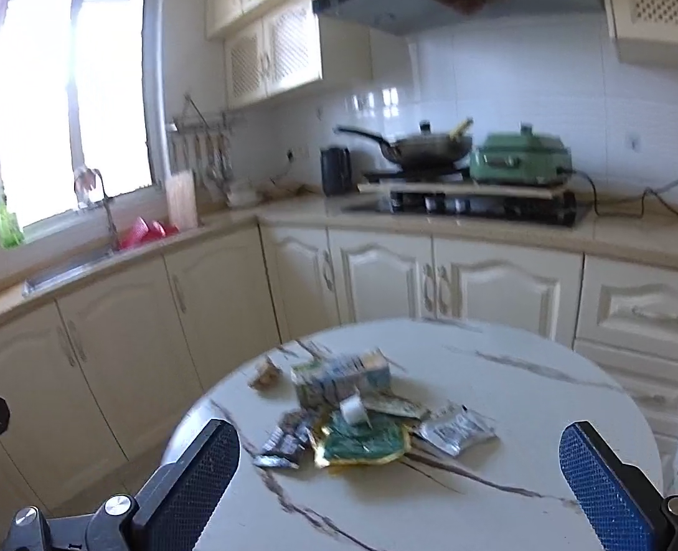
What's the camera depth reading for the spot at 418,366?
About 52.6 cm.
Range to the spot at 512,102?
About 125.4 cm.
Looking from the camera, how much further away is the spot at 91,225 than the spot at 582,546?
About 130.5 cm.
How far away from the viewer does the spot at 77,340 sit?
About 108.7 cm.
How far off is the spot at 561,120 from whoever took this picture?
About 114.3 cm.
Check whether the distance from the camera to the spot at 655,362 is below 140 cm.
Yes.
